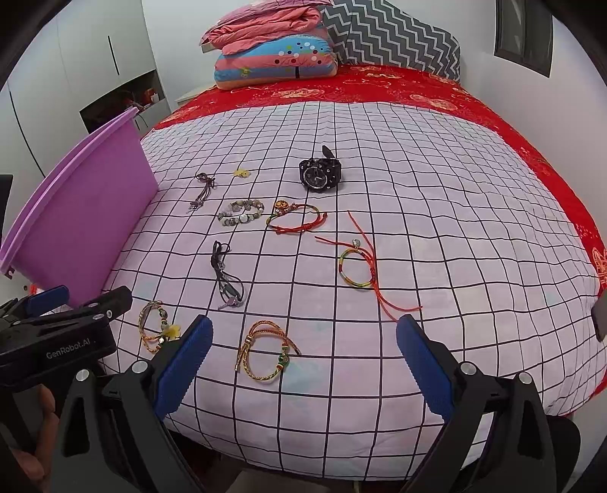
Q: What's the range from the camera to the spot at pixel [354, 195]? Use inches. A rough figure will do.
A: 13 inches.
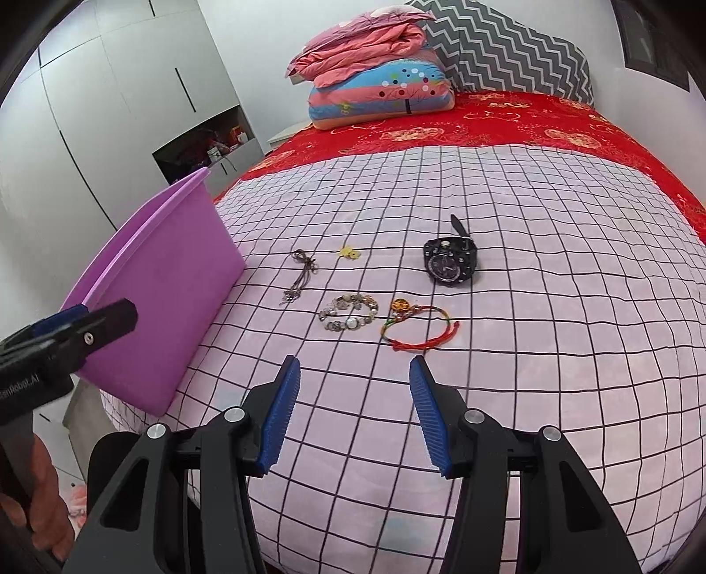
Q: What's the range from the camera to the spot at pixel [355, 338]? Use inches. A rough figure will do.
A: 12 inches.
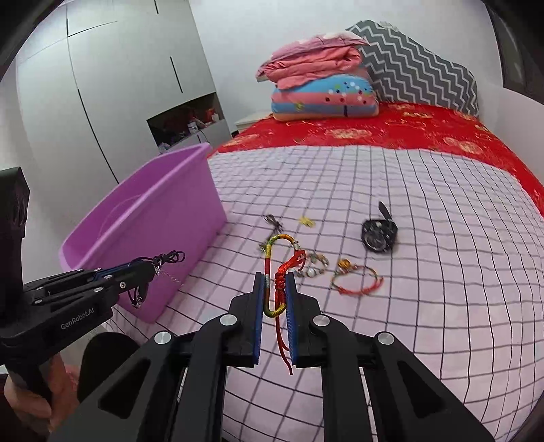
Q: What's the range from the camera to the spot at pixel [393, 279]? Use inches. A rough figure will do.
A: 11 inches.
